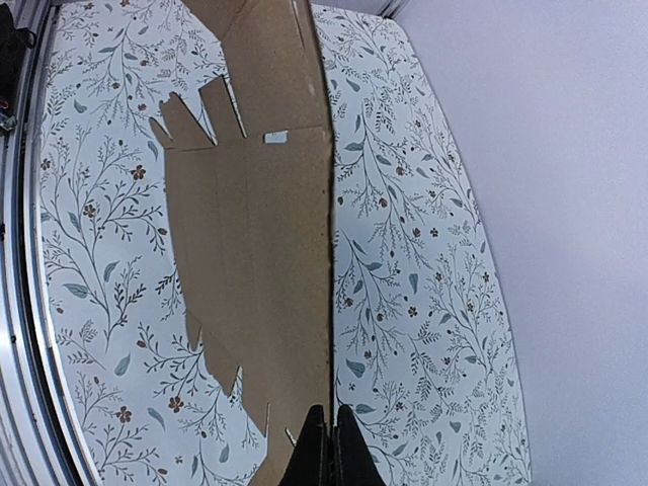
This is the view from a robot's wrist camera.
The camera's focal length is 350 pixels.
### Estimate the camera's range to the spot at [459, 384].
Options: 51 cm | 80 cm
51 cm

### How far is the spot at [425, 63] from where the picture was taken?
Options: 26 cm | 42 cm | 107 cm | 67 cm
67 cm

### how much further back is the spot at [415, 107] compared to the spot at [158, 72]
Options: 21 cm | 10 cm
21 cm

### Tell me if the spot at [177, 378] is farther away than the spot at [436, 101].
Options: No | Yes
No

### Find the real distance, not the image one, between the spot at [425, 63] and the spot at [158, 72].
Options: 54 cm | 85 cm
54 cm

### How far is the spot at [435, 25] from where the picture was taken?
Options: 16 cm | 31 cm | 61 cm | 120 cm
61 cm

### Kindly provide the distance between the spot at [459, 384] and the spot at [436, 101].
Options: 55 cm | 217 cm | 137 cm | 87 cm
55 cm

